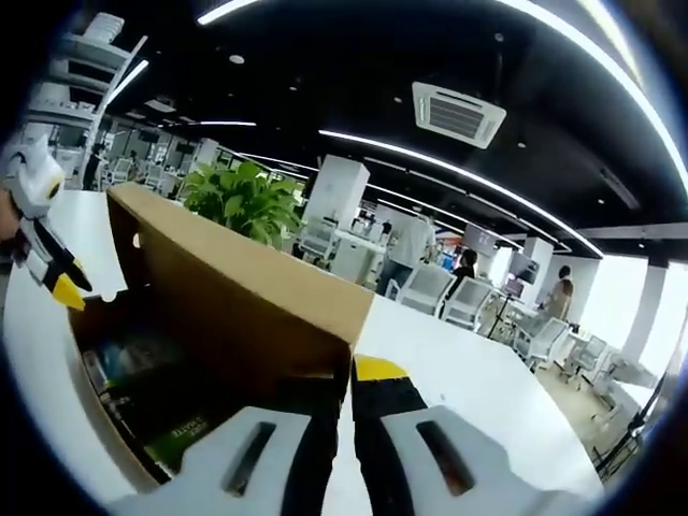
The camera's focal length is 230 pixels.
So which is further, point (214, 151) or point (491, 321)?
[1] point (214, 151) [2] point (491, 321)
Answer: 1
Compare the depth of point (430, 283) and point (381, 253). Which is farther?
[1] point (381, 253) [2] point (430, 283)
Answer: 1
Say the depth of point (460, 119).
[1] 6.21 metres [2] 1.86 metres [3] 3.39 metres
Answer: 2
